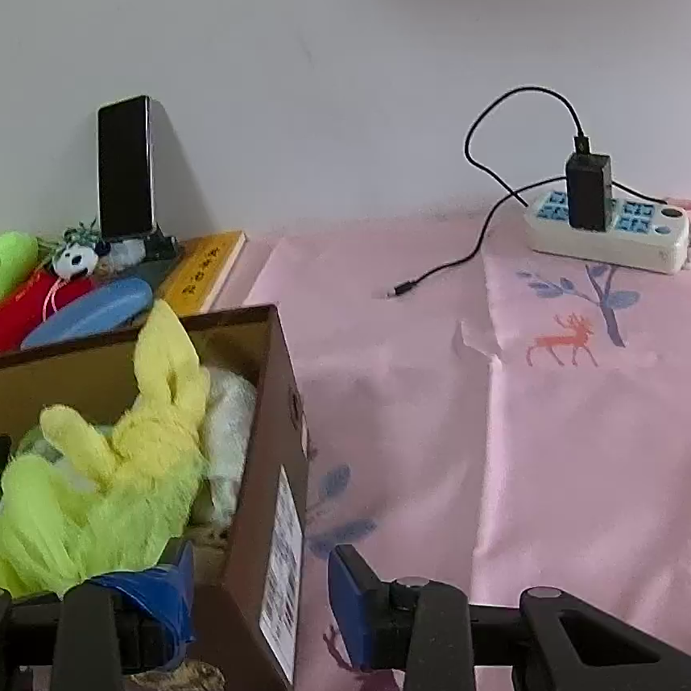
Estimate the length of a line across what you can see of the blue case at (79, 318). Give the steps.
Actual size ≈ 14.6 cm
Opposite edges: (22, 342), (152, 290)
Size in the image = √((152 - 22)² + (342 - 290)²) = 140 px
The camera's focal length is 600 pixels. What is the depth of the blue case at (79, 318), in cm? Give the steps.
Distance from the camera = focal length × actual size / size in the image = 600 × 14.6 / 140 = 62.6 cm
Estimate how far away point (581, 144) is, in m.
0.457
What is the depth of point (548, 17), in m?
0.462
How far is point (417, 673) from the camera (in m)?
0.068
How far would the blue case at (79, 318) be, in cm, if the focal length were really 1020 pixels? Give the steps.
Distance from the camera = focal length × actual size / size in the image = 1020 × 14.6 / 140 = 106.4 cm
